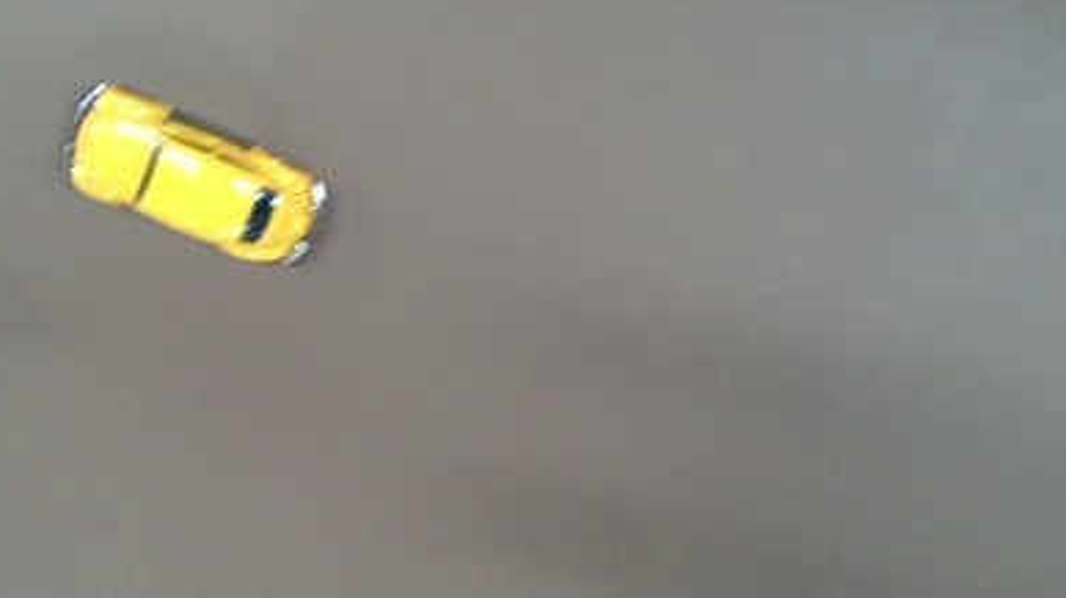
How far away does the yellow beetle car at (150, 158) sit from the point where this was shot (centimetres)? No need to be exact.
45 cm.
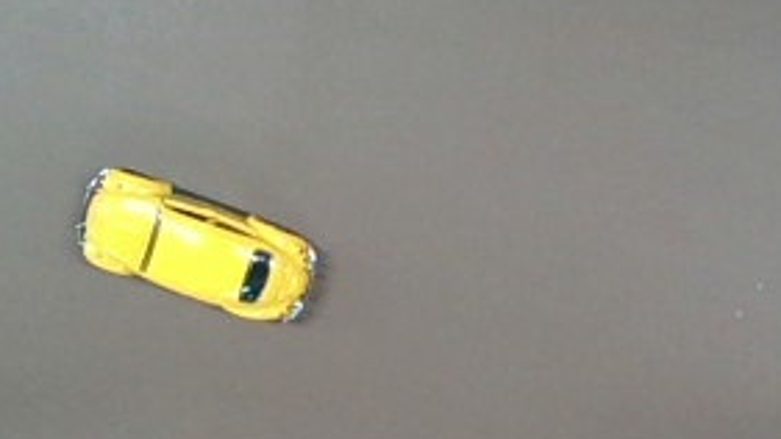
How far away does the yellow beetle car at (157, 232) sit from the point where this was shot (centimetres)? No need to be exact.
49 cm.
